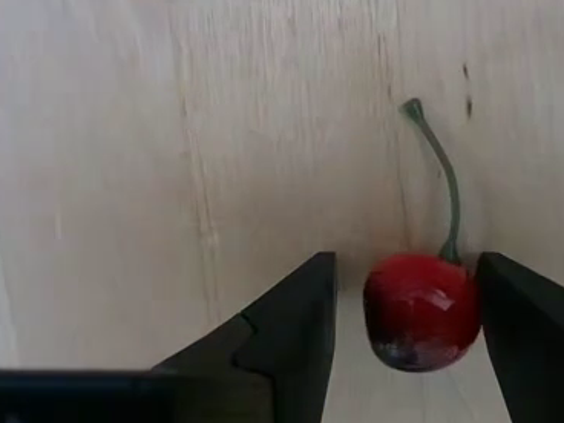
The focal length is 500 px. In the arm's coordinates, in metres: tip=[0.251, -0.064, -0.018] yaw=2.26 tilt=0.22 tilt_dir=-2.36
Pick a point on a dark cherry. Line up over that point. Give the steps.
Dark cherry: pixel (420, 288)
Going straight down, the gripper lands at: (398, 274)
Error right in the picture ≈ 0.003 m
Error up in the picture ≈ 0.004 m
Picture right, in the arm's axes = (cos(yaw), sin(yaw)) = (cos(2.26), sin(2.26)) = (-0.636, 0.772)
Picture up, in the arm's axes = (-sin(yaw), cos(yaw)) = (-0.772, -0.636)
Move = error right * picture right + error up * picture up = 0.003 * (-0.636, 0.772) + 0.004 * (-0.772, -0.636) = (-0.005, 0.000) m
Goal = tip + move = (0.251, -0.064) + (-0.005, 0.000) = (0.246, -0.064) m
Distance to move = sqrt((-0.005)^2 + 0.000^2) = 0.005 m
Lined up to begin with (within 0.02 m)? 0.005 < 0.02, so yes
